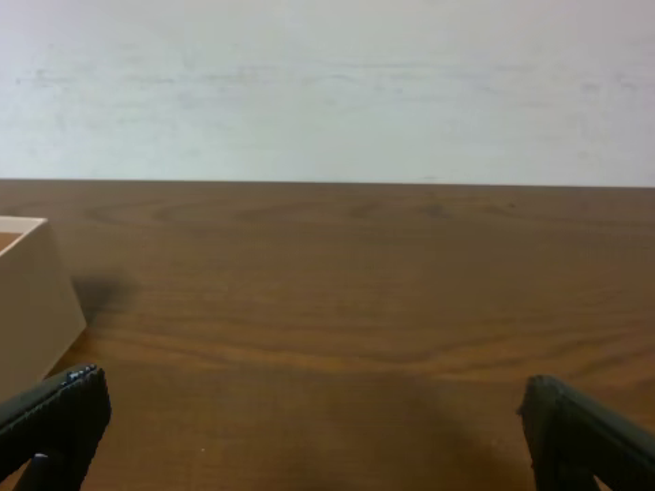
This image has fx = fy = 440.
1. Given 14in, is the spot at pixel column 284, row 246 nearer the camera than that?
No.
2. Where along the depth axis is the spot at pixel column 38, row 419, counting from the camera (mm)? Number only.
74
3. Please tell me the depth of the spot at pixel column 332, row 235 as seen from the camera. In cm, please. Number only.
49.2
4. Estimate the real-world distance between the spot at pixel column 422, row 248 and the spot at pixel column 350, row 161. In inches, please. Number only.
7.3
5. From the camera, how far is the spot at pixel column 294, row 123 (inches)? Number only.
22.5
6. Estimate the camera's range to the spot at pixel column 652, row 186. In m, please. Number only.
0.591
